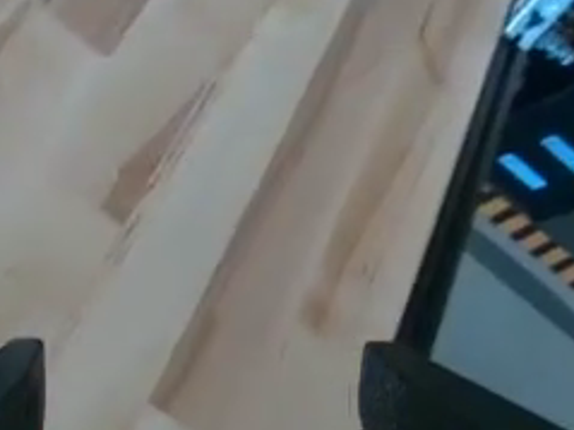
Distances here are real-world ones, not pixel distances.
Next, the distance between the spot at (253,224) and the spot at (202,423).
Looks like 3.7 inches.

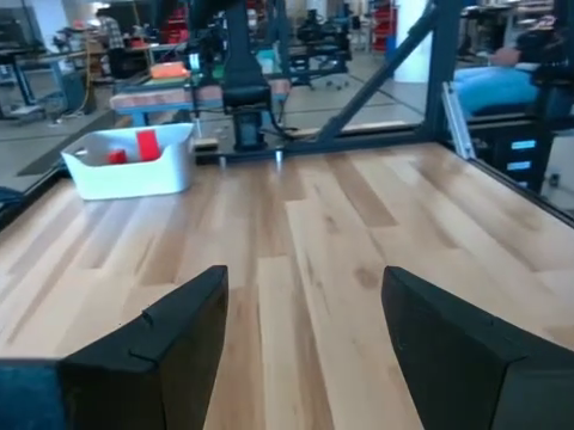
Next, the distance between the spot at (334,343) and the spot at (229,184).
Looks like 15.1 inches.

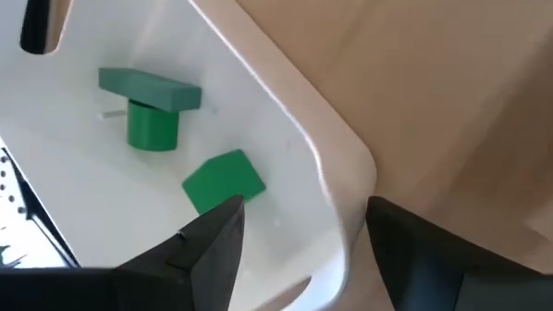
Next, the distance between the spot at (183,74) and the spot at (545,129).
Looks like 7.7 inches.

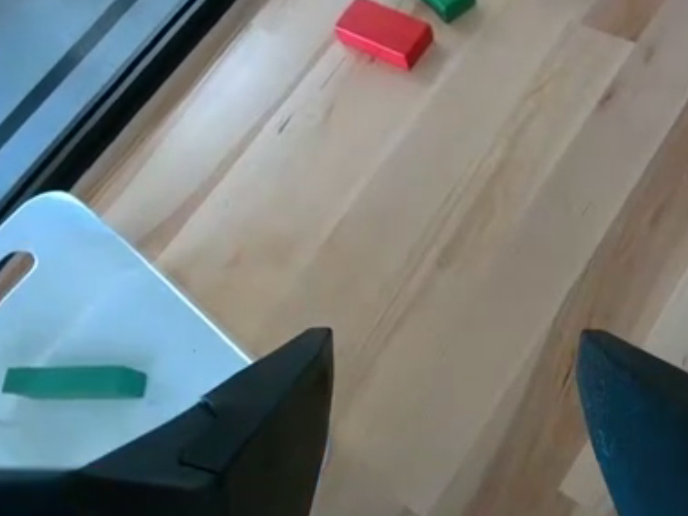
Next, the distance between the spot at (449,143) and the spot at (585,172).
Looks like 3.2 inches.

